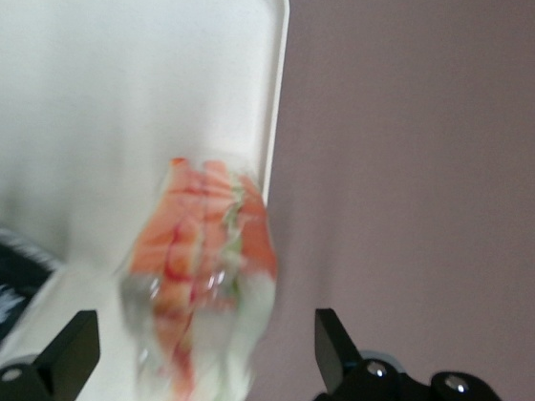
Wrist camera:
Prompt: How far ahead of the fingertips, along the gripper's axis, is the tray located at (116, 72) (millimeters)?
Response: 70 mm

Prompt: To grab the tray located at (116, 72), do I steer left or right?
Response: left

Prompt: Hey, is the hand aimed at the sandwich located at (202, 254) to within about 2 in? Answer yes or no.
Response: yes

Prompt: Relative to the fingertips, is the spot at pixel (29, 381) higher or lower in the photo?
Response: lower

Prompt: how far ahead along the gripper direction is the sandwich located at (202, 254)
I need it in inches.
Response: 0.4 in

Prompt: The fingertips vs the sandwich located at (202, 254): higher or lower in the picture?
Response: lower

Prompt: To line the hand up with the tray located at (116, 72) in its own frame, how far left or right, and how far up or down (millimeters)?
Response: 58 mm left and 111 mm up

